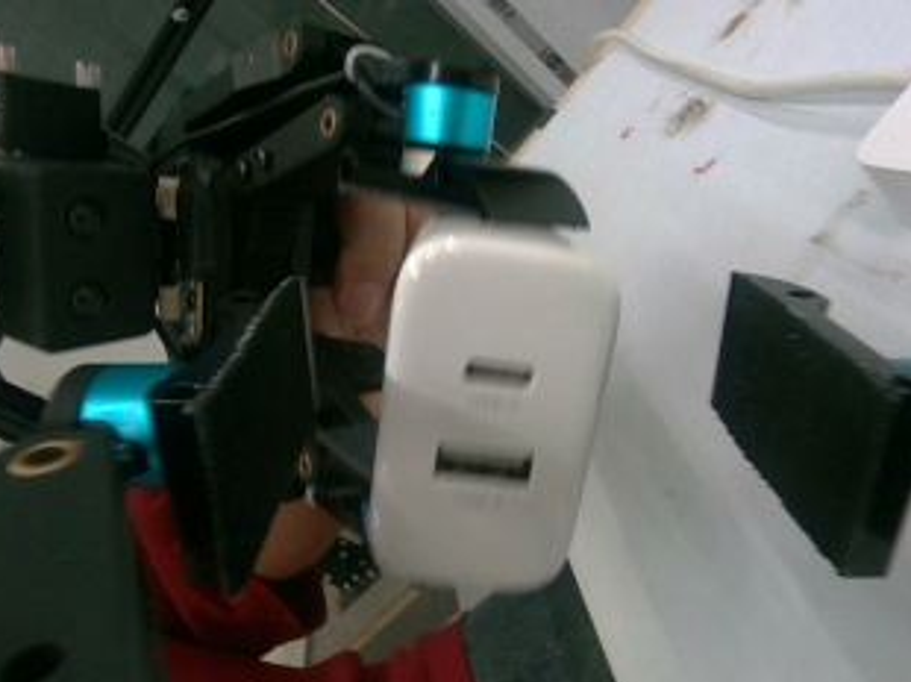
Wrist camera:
1. Give your best guess for how wide the white square USB charger block at (503, 310) is.
That'd be about 1.1 in.
2. What is the longest dimension of the white square USB charger block at (503, 310)?
Roughly 2.0 in.
